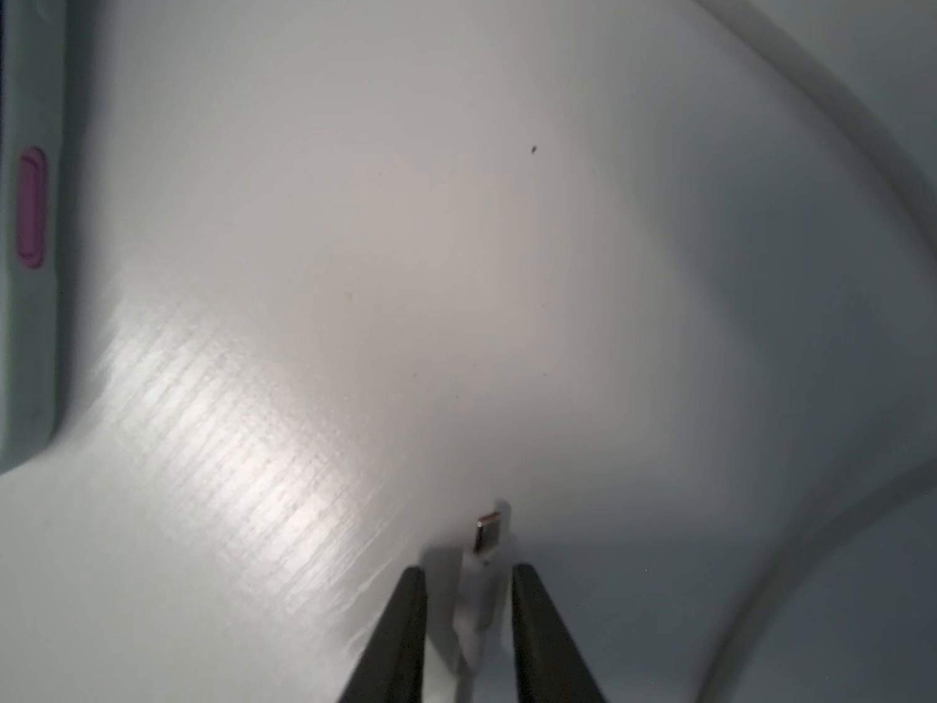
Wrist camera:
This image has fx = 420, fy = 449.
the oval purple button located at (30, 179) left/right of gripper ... Left
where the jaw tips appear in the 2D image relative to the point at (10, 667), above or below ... Above
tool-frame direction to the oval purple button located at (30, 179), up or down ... Up
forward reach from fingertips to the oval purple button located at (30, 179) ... 0.02 m
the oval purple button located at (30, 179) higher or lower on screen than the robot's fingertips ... Higher
